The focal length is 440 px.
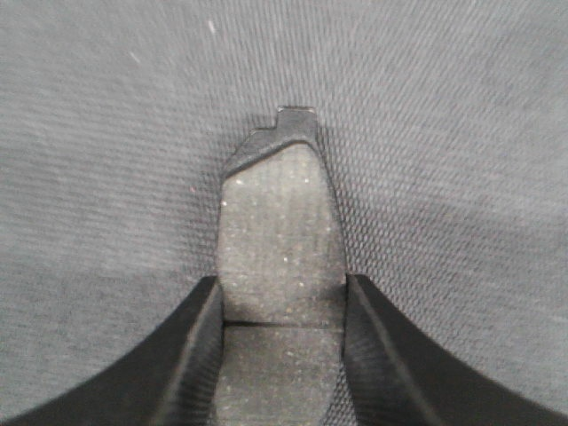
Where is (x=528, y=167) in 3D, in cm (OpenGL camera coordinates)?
(7.2, 0.9, -13.0)

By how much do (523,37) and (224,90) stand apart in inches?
3.35

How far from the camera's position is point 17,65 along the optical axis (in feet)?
0.416

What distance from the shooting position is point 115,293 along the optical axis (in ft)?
0.456

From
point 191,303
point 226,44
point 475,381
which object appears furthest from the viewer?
point 226,44

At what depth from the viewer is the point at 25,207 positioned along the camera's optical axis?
0.134 meters

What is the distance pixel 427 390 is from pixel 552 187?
0.091 m

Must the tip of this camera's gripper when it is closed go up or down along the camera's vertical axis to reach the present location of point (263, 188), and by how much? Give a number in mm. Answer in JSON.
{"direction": "up", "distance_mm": 33}

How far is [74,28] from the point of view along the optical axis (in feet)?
0.410

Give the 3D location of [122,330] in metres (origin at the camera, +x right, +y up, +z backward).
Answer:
(-0.052, -0.042, -0.141)

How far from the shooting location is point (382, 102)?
0.418ft

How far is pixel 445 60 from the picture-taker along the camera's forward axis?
0.410 ft

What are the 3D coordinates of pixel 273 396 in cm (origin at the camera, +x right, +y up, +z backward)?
(-0.3, -5.0, -11.2)

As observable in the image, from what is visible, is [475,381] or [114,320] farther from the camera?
[114,320]

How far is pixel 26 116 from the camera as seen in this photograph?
130 millimetres

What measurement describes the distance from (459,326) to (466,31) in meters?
0.088

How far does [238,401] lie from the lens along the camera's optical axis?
0.372 ft

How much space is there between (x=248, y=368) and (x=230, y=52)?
86mm

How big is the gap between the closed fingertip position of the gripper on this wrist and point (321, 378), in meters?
0.020

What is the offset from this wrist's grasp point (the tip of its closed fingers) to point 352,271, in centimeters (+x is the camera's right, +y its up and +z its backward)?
(2.1, 0.8, -1.5)

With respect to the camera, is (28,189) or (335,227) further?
(28,189)

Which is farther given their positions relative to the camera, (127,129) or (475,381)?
(127,129)

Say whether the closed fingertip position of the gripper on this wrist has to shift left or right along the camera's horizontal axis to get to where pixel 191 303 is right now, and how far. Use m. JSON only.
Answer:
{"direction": "left", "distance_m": 0.021}

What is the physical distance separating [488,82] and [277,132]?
63mm

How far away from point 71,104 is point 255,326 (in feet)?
0.272

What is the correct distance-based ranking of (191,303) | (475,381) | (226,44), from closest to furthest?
1. (475,381)
2. (191,303)
3. (226,44)

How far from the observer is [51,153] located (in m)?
0.131
